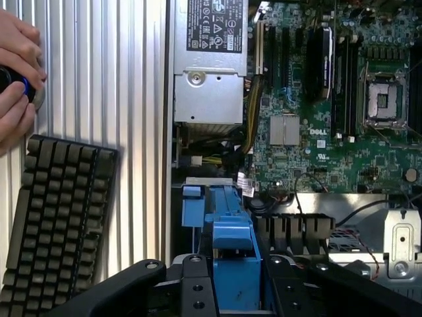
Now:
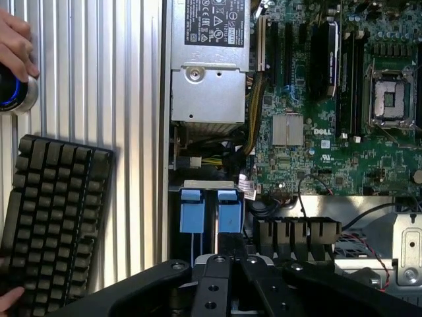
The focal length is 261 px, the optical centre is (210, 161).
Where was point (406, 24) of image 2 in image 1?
[398, 29]
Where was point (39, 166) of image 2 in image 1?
[47, 164]
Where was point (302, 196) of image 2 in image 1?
[299, 194]
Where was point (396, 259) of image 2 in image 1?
[387, 253]
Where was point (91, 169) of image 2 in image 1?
[96, 167]
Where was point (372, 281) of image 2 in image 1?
[363, 272]
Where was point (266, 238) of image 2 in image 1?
[263, 233]
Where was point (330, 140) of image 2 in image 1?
[326, 140]
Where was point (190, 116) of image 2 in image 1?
[192, 117]
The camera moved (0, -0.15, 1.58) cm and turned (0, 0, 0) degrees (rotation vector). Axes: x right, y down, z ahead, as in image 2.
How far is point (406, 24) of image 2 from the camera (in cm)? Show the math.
Same point in image 1: (398, 29)
Lens distortion: small
Corrected for the turn = (398, 29) rotated by (0, 0, 0) degrees = (398, 29)
Shift in x = 398 − 406 = -8 px, too small to triangulate
Depth by eye ≈ 38.2 cm
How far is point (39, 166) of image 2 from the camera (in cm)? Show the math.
Same point in image 1: (47, 164)
Lens distortion: small
Corrected for the turn = (47, 164) rotated by (0, 0, 0) degrees = (47, 164)
Shift in x = 47 − 39 = 8 px, too small to triangulate
Depth by eye ≈ 34.5 cm
